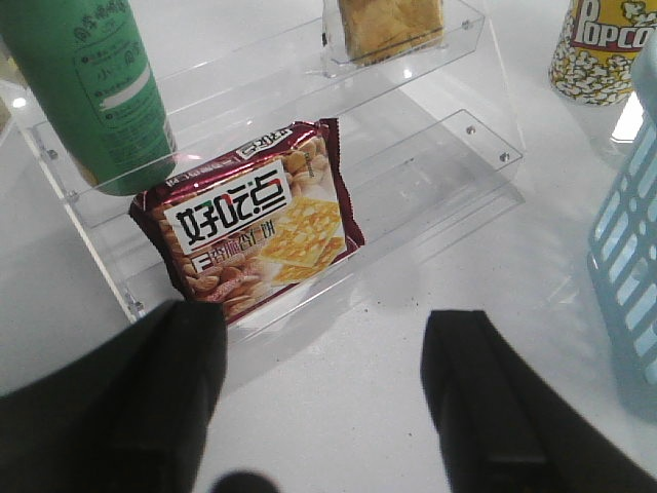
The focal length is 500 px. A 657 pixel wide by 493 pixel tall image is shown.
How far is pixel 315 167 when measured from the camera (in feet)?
1.123

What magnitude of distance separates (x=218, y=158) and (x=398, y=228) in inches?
7.09

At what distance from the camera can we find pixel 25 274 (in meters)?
0.416

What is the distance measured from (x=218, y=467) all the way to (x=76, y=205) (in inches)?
7.45

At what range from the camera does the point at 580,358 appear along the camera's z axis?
1.215 ft

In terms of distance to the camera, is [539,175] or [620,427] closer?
[620,427]

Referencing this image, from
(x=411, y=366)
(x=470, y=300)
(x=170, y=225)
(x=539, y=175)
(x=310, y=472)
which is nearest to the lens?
(x=170, y=225)

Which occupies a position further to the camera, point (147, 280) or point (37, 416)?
point (147, 280)

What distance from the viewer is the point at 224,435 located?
13.42 inches

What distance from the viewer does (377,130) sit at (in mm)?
516

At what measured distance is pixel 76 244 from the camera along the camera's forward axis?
43.4cm

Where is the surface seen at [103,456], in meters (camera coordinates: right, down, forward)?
(-0.032, 0.033, 0.072)

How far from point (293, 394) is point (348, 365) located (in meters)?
0.045

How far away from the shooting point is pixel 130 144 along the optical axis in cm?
30.4

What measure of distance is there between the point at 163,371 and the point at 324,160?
266mm

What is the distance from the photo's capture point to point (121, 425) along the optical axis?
0.077 m

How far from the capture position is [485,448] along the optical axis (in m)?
0.074

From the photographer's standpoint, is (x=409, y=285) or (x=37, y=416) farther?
(x=409, y=285)

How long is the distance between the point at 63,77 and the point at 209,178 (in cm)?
9.3

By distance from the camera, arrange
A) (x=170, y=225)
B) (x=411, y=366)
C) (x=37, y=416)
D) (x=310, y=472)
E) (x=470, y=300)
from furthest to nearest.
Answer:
1. (x=470, y=300)
2. (x=411, y=366)
3. (x=310, y=472)
4. (x=170, y=225)
5. (x=37, y=416)

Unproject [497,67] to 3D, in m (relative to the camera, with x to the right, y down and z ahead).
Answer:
(0.191, -0.178, 0.577)

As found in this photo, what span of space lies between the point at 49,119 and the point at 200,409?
0.261 meters

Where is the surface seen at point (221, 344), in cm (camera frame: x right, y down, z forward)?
(-2.4, 2.6, 11.0)
